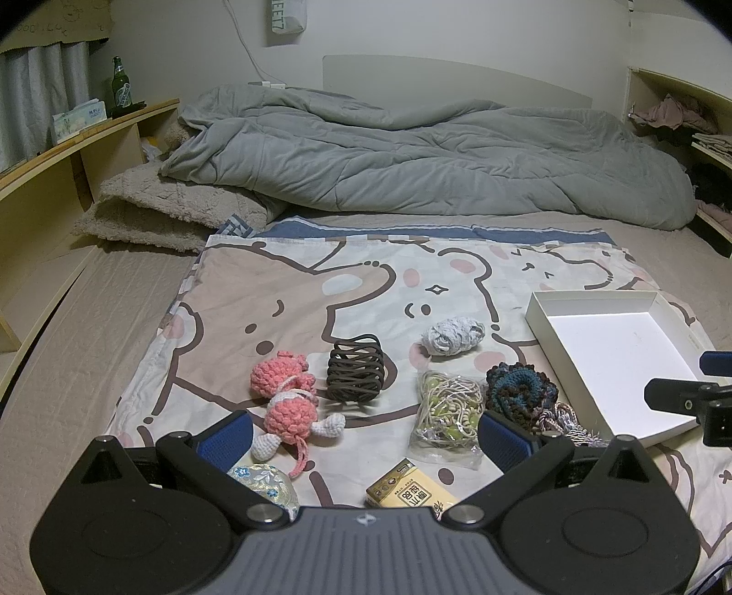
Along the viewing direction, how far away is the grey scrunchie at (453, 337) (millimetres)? Approx. 417 mm.
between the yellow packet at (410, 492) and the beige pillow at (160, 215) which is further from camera The beige pillow.
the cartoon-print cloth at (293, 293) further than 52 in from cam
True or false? False.
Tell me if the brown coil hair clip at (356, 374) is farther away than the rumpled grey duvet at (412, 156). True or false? False.
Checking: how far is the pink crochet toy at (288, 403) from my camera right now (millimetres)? Approx. 331 mm.
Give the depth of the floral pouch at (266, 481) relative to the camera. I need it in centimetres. Approx. 28.8 cm.
